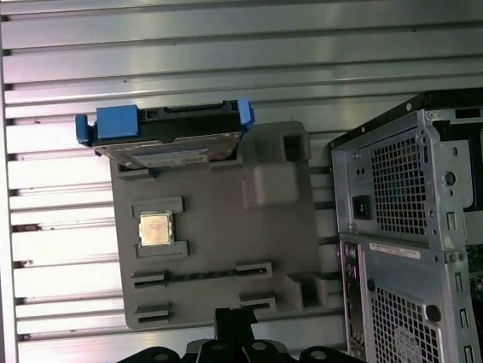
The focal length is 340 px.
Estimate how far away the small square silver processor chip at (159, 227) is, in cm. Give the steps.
Real size ~ 3.5 cm
Endpoints: (139, 229), (172, 227)
Size in pixels = sqrt((172 - 139)**2 + (229 - 227)**2) = 33 px
Depth = focal length * real size / size in pixels = 340 * 3.5 / 33 = 36.1 cm
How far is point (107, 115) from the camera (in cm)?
21.9
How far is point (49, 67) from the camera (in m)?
0.380
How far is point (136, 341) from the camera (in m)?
0.370
